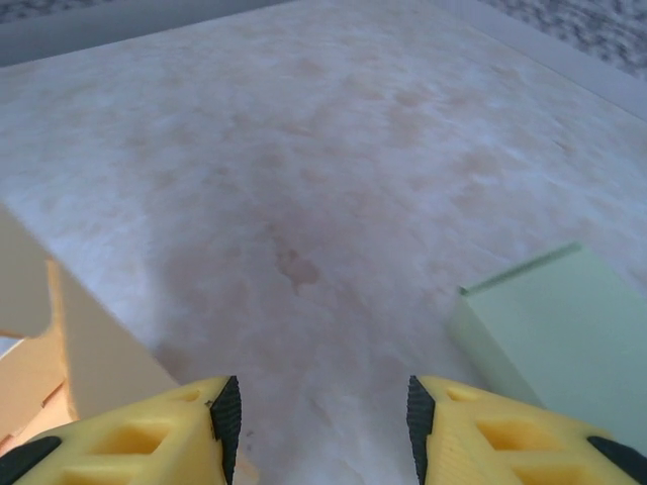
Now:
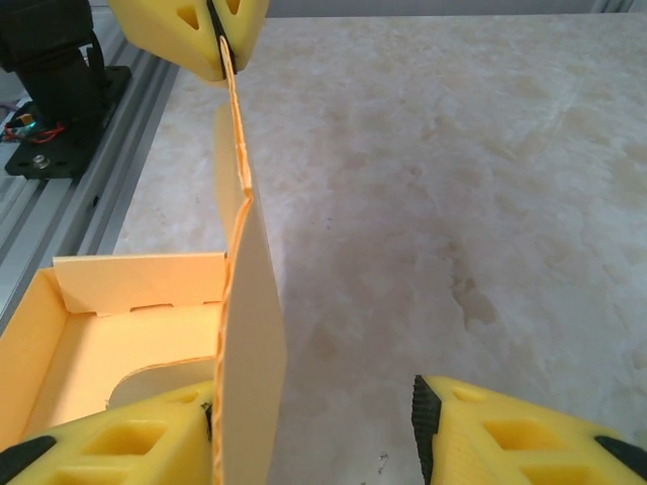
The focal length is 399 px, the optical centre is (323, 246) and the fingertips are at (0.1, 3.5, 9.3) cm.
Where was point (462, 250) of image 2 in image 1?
[280, 227]
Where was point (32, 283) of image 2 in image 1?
out of view
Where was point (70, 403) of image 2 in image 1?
out of view
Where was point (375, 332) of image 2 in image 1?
[218, 330]
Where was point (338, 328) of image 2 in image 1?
[182, 340]
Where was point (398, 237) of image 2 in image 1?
[220, 237]
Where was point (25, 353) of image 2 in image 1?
out of view
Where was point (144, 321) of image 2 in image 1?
out of view
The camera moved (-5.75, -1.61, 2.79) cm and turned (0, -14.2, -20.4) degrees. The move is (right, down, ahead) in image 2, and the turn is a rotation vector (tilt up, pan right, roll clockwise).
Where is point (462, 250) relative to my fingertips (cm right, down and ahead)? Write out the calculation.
In image 1: (280, 227)
Lens distortion: small
Without the rotation = (280, 227) rotated by (0, 14.2, 20.4) degrees = (387, 231)
Disparity in x = 387 − 462 = -75 px
Pixels from centre = 387 − 323 = 64 px
Depth = (focal length × move right − pixels from centre × move ahead) / disparity = (399 × (-5.75) − 64 × 2.79) / (-75) = (-2294.25 − 178.56) / (-75) = -2472.81 / (-75) = 33.0 cm
Right of the camera = (x − centre x) × depth / focal length = (462 − 323) × 33.0 / 399 = 11.5 cm
Down from the camera = (y − centre y) × depth / focal length = (250 − 246) × 33.0 / 399 = 0.3 cm
From the fingertips = (right, down, depth) − fingertips = (11.5, 0.3, 33.0) − (0.1, 3.5, 9.3) = (11.4, -3.2, 23.7) cm
Between the fingers? no
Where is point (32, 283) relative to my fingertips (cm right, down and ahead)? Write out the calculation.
In image 1: out of view, so can't triangulate
Depth by eye ≈ 22.5 cm
Right of the camera ≈ -16.6 cm
Down from the camera ≈ 2.1 cm
From the fingertips = (right, down, depth) − fingertips = (-16.6, 2.1, 22.5) − (0.1, 3.5, 9.3) = (-16.7, -1.4, 13.2) cm
Between the fingers? no
